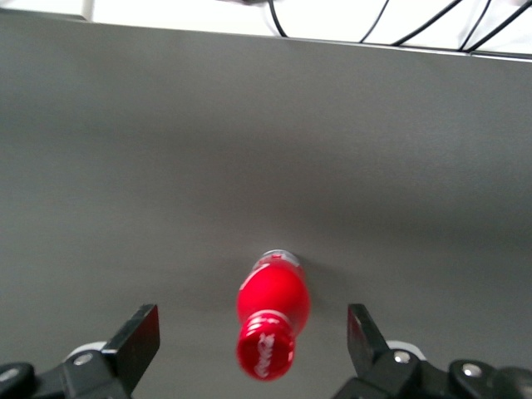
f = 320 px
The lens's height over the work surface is 13.4 inches.
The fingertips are 7.2 inches off the work surface.
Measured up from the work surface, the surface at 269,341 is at 6.5 inches.
